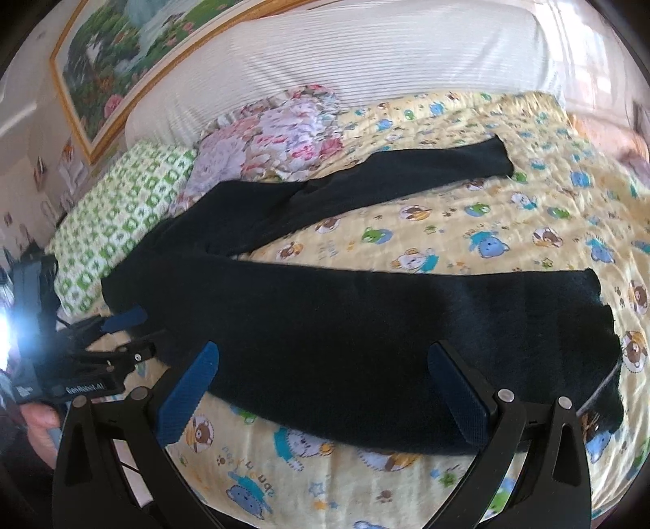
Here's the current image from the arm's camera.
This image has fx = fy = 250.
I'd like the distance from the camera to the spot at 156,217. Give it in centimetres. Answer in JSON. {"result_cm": 55.2}
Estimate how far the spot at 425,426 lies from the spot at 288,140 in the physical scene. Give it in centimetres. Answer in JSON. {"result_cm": 49.9}
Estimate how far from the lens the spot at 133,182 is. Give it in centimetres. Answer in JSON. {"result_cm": 53.8}
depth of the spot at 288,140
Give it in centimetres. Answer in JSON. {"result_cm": 45.1}
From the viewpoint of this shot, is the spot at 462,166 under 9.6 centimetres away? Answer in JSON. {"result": false}
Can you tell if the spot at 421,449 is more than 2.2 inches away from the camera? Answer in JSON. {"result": true}
